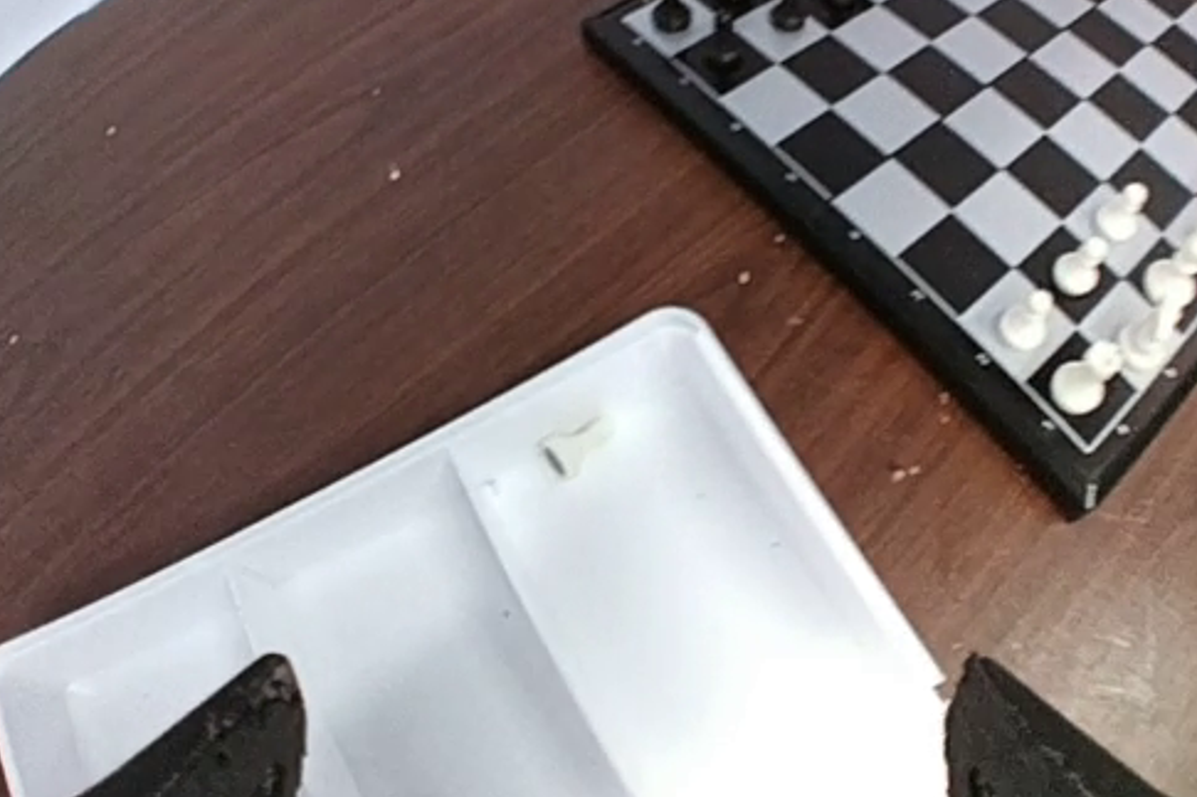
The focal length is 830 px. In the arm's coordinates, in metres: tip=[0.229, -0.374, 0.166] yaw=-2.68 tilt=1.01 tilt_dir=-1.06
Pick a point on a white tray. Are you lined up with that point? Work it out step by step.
White tray: pixel (650, 652)
Spot straight below the gripper: (663, 744)
Gap right in the image ≈ -0.004 m
Gap up in the image ≈ 0.029 m
Image right, in the arm's axes = (cos(yaw), sin(yaw)) = (cos(-2.68), sin(-2.68)) = (-0.895, -0.445)
Image up, in the arm's axes = (-sin(yaw), cos(yaw)) = (0.445, -0.895)
Move = gap right × image right + gap up × image up = -0.004 × (-0.895, -0.445) + 0.029 × (0.445, -0.895) = (0.016, -0.024) m
Goal = tip + move = (0.229, -0.374) + (0.016, -0.024) = (0.245, -0.398) m
Length of the move = √(0.016² + (-0.024)²) = 0.029 m
Lined up (within 0.02 m)? 0.029 ≥ 0.02, so no
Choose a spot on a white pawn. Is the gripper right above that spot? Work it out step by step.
White pawn: pixel (1077, 272)
Spot straight below the gripper: (663, 744)
Gap right in the image ≈ 0.150 m
Gap up in the image ≈ 0.142 m
Image right, in the arm's axes = (cos(yaw), sin(yaw)) = (cos(-2.68), sin(-2.68)) = (-0.895, -0.445)
Image up, in the arm's axes = (-sin(yaw), cos(yaw)) = (0.445, -0.895)
Move = gap right × image right + gap up × image up = 0.150 × (-0.895, -0.445) + 0.142 × (0.445, -0.895) = (-0.071, -0.194) m
Goal = tip + move = (0.229, -0.374) + (-0.071, -0.194) = (0.158, -0.568) m
Length of the move = √((-0.071)² + (-0.194)²) = 0.207 m
Lined up (within 0.02 m)? 0.207 ≥ 0.02, so no
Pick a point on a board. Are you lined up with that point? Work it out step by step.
Board: pixel (939, 134)
Spot straight below the gripper: (663, 744)
Gap right in the image ≈ 0.113 m
Gap up in the image ≈ 0.211 m
Image right, in the arm's axes = (cos(yaw), sin(yaw)) = (cos(-2.68), sin(-2.68)) = (-0.895, -0.445)
Image up, in the arm's axes = (-sin(yaw), cos(yaw)) = (0.445, -0.895)
Move = gap right × image right + gap up × image up = 0.113 × (-0.895, -0.445) + 0.211 × (0.445, -0.895) = (-0.007, -0.239) m
Goal = tip + move = (0.229, -0.374) + (-0.007, -0.239) = (0.222, -0.613) m
Length of the move = √((-0.007)² + (-0.239)²) = 0.239 m
Lined up (within 0.02 m)? 0.239 ≥ 0.02, so no
